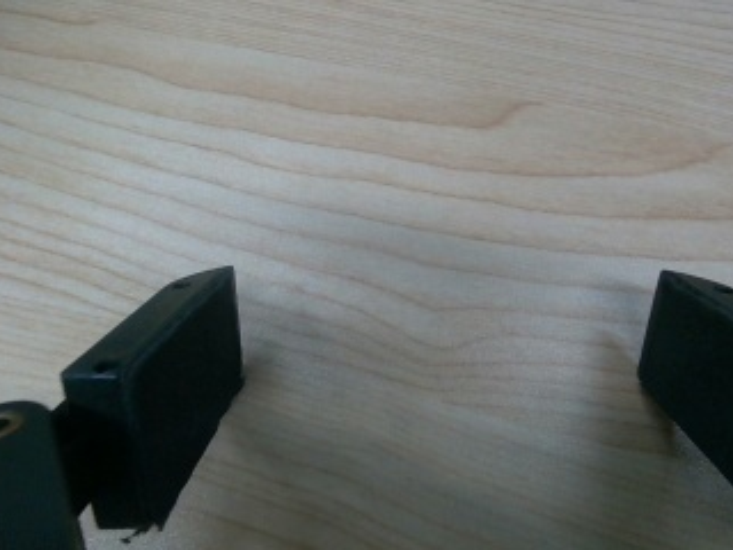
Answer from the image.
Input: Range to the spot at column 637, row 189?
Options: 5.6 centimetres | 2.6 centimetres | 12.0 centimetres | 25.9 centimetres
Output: 12.0 centimetres
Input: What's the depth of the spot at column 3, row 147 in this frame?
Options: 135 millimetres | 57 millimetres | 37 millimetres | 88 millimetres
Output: 135 millimetres
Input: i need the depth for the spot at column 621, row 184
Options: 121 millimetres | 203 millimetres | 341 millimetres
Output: 121 millimetres
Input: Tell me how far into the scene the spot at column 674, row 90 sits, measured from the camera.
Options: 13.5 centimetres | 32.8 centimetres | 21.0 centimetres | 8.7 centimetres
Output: 13.5 centimetres
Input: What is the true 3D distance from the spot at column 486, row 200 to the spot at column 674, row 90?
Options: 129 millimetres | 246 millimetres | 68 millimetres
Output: 68 millimetres
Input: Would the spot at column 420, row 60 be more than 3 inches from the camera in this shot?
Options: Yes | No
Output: Yes
